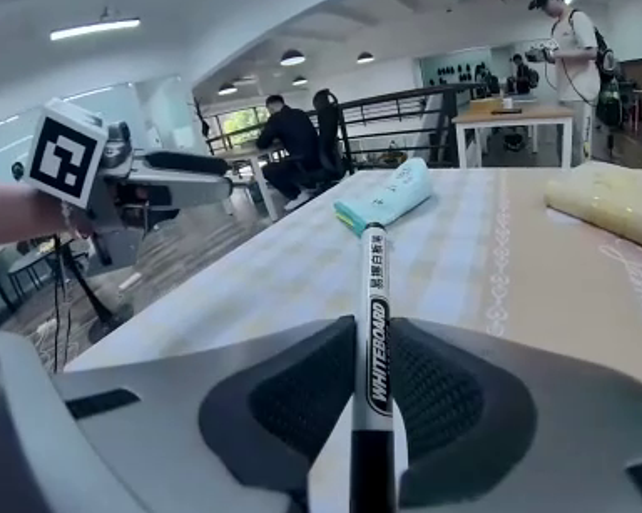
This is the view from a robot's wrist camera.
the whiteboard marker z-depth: 0.12 meters
